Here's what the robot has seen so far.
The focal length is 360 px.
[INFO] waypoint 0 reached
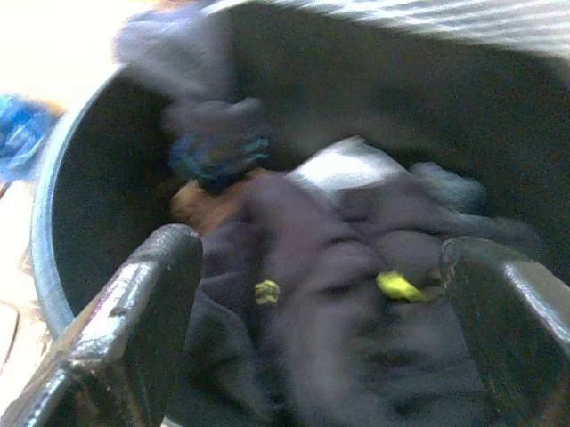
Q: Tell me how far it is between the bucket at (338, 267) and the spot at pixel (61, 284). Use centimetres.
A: 13.2
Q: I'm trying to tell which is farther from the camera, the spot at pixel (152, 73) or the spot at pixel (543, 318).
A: spot at pixel (152, 73)
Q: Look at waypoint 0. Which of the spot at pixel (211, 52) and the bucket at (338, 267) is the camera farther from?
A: spot at pixel (211, 52)
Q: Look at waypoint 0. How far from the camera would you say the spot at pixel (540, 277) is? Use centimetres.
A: 7.0
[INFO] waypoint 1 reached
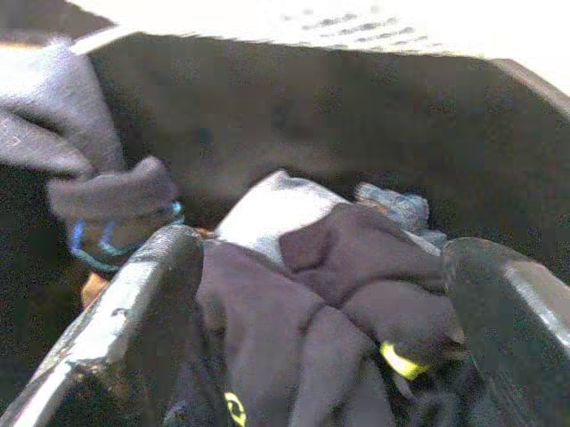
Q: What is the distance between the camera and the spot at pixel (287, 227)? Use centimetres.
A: 29.3
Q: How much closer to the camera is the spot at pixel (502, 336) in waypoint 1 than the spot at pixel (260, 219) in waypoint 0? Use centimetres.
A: 17.5
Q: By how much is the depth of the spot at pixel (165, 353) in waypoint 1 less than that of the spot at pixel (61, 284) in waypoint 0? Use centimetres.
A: 8.6
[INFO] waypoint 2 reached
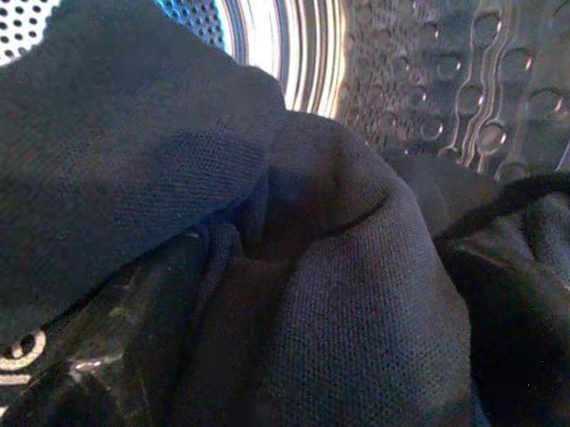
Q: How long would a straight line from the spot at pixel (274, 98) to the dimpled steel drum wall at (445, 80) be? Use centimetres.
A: 28.3
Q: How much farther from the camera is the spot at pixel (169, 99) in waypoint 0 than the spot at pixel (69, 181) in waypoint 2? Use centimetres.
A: 19.4
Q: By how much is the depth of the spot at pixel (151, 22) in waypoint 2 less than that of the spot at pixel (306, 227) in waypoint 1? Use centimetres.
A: 20.1
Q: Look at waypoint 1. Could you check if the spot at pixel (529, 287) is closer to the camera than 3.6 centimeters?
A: no
